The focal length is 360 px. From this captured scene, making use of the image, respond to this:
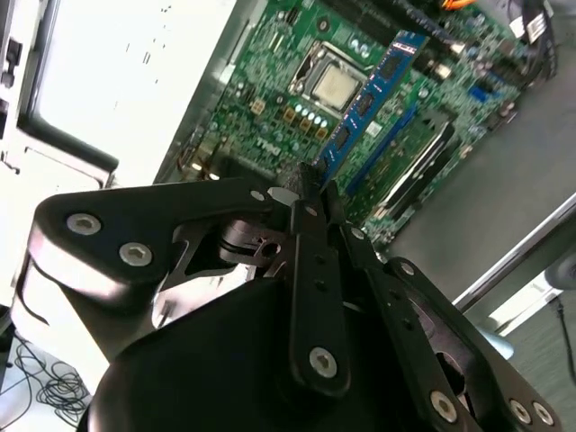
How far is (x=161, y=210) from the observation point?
0.088 meters

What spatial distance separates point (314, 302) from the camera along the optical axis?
79 mm

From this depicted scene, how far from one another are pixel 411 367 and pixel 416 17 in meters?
0.306

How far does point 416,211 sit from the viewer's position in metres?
0.398

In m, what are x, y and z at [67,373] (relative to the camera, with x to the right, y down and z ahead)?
(-1.031, 0.758, 1.660)

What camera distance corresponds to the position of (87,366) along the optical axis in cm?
7.0

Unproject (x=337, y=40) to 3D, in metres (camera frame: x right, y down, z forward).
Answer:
(0.045, -0.153, 0.313)

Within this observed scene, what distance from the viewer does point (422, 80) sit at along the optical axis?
330 mm

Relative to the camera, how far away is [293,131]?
1.166 feet

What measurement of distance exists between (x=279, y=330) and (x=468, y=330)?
6.2 centimetres

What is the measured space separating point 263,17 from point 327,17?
5.5cm

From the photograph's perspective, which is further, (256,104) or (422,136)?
(256,104)

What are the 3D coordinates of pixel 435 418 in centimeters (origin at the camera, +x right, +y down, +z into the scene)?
(2.6, 3.6, 6.2)

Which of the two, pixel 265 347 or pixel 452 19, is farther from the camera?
pixel 452 19

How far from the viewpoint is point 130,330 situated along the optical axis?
0.071m

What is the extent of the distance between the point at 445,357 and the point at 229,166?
24.9cm

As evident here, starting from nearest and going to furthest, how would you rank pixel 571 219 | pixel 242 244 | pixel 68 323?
pixel 68 323 → pixel 242 244 → pixel 571 219

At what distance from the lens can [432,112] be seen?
310mm

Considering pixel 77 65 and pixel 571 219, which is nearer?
pixel 77 65

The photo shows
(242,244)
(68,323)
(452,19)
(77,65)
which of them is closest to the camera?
(68,323)

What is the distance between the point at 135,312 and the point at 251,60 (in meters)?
0.296

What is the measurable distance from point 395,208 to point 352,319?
0.323 meters

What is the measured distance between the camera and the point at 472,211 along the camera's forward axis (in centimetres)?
32.7
